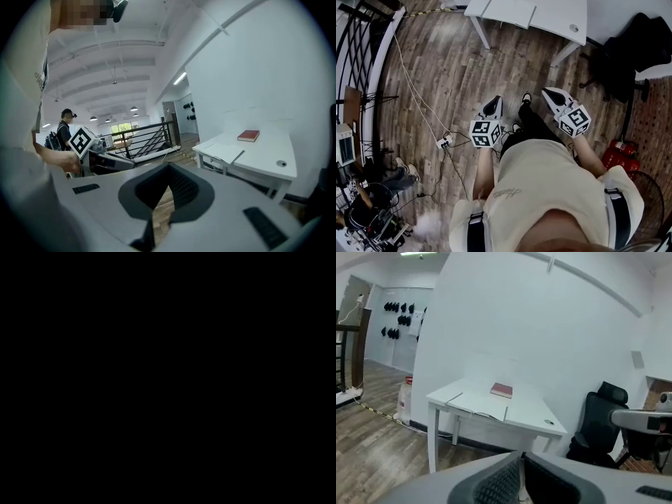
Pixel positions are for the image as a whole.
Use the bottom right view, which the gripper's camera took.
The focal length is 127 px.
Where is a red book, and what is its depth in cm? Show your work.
Pixel: (502, 390)
Edge pixels: (492, 387), (512, 392)
Size in pixels = √((512 − 492)² + (392 − 387)²) = 21 px
True size ≈ 16.7 cm
Depth = focal length × true size / size in pixels = 127 × 16.7 / 21 = 101.0 cm
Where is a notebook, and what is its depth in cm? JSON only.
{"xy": [476, 404], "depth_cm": 67.6}
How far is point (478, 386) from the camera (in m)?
0.998
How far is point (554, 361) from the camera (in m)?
1.161
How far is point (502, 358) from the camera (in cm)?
111.9
